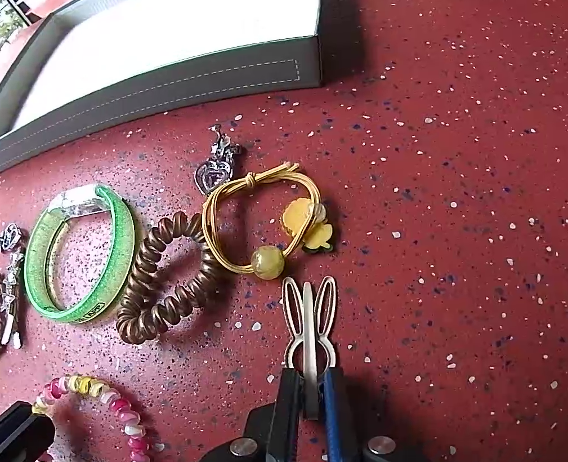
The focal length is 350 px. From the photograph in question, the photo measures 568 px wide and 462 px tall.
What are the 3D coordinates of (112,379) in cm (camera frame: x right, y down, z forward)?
(-8.2, 6.5, 13.7)

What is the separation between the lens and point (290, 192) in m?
0.156

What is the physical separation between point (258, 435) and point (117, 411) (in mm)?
88

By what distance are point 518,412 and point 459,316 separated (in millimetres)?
50

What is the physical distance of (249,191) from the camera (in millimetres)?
160

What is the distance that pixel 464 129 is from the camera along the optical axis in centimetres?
15.6

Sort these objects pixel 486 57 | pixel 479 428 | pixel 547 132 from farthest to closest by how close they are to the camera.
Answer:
pixel 486 57
pixel 547 132
pixel 479 428

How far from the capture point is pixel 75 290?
0.522 ft

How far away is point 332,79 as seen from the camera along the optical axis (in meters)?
0.181

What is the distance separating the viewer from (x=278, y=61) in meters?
0.162

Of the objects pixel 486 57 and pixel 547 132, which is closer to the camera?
pixel 547 132

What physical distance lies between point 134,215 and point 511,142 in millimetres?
199

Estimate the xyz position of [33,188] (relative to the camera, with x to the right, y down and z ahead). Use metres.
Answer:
(-0.177, -0.039, 0.199)

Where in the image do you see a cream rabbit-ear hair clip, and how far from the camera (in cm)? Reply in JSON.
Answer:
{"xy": [309, 308], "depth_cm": 13.4}

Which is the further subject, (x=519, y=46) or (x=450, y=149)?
(x=519, y=46)

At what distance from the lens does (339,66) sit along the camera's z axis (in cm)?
18.5

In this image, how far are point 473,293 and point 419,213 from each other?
0.041 meters

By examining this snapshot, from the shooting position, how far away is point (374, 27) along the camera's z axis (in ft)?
0.649
